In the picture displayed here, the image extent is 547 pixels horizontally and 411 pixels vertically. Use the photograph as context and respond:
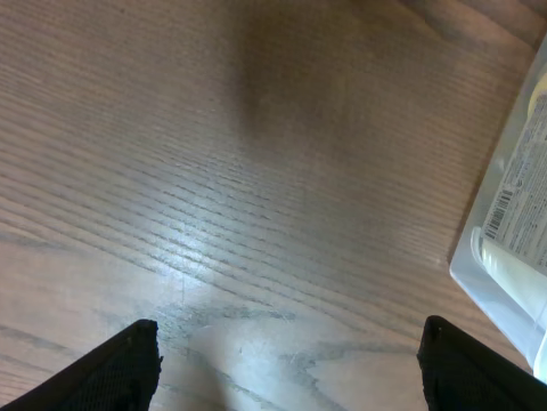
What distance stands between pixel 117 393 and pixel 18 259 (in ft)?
0.616

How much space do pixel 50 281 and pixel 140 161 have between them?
3.68 inches

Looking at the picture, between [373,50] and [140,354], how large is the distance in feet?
0.608

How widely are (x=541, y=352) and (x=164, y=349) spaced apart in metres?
0.205

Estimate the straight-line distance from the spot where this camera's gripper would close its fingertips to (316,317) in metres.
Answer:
0.151

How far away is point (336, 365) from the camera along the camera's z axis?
24.9 cm

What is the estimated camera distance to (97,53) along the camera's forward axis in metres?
0.196

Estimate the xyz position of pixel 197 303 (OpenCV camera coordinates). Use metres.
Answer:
(-0.047, 0.061, 0.233)

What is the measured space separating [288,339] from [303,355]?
16 mm

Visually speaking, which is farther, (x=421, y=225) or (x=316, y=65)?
(x=421, y=225)

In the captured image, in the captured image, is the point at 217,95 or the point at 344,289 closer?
the point at 217,95

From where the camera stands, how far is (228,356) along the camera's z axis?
243mm

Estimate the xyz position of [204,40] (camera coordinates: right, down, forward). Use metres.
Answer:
(-0.036, -0.086, 0.197)

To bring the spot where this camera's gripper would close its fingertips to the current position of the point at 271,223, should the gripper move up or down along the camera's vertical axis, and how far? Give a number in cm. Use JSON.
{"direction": "up", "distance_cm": 2.4}

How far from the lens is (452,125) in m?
0.212

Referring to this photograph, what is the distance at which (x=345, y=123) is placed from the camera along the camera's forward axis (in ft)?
0.688

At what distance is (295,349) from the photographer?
0.244 m

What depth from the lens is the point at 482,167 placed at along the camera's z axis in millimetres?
219

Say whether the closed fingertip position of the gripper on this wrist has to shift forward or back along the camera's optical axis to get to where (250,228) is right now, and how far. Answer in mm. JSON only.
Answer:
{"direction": "forward", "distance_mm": 128}

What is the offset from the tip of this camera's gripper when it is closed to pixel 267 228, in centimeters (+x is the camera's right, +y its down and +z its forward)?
(-0.5, -2.1, 12.8)

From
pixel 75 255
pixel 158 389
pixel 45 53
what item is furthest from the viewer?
pixel 158 389

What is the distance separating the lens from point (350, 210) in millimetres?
222

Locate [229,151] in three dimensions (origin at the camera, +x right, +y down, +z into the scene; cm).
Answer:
(-2.5, -3.0, 21.1)

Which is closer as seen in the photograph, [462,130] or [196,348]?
[462,130]

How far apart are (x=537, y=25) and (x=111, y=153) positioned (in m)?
0.247

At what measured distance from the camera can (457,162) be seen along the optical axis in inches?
8.57

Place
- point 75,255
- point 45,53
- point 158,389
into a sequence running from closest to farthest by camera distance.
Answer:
1. point 45,53
2. point 75,255
3. point 158,389
